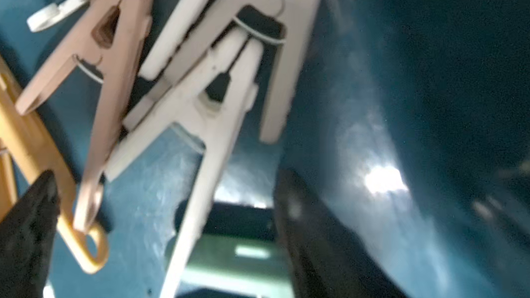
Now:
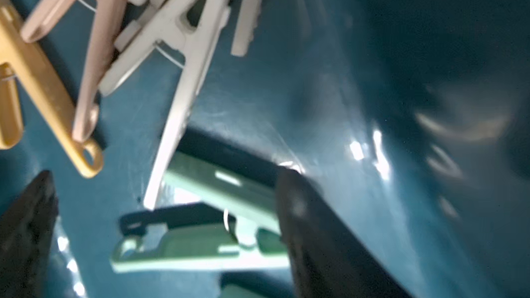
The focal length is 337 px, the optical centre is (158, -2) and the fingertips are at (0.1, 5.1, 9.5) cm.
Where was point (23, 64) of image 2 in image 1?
[18, 140]
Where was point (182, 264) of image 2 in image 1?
out of view
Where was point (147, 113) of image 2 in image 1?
[160, 195]
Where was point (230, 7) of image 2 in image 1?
[257, 85]
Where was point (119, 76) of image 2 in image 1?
[127, 159]
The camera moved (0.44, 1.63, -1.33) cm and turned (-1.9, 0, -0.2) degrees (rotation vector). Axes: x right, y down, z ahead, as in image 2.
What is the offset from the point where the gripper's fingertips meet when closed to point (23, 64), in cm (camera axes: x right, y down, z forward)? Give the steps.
In image 1: (18, 140)
Lens distortion: small
Corrected for the turn = (18, 140) rotated by (1.9, 0, 0.2) degrees = (19, 127)
Parallax in y = 127 - 64 = 63 px
Pixels from centre = 127 - (-2) = 129 px
Depth = (focal length * move down - pixels from centre * move ahead) / parallax = (337 * 1.63 - 129 * (-1.33)) / 63 = (549.31 - (-171.57)) / 63 = 720.88 / 63 = 11.4 cm
Right of the camera = (x - centre x) * depth / focal length = (23 - 158) * 11.4 / 337 = -4.6 cm
Down from the camera = (y - centre y) * depth / focal length = (64 - (-2)) * 11.4 / 337 = 2.2 cm
Offset = (right, down, depth) - fingertips = (-4.6, 2.2, 11.4) - (0.1, 5.1, 9.5) = (-4.7, -2.9, 1.9) cm
If I closed now, would that point be between the fingertips? no
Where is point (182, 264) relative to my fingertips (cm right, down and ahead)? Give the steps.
In image 1: out of view, so can't triangulate
Depth by eye ~ 12.2 cm
Right of the camera ~ 0.9 cm
Down from the camera ~ 9.0 cm
Offset = (right, down, depth) - fingertips = (0.9, 9.0, 12.2) - (0.1, 5.1, 9.5) = (0.8, 3.9, 2.7) cm
If I closed now, would that point be between the fingertips? no
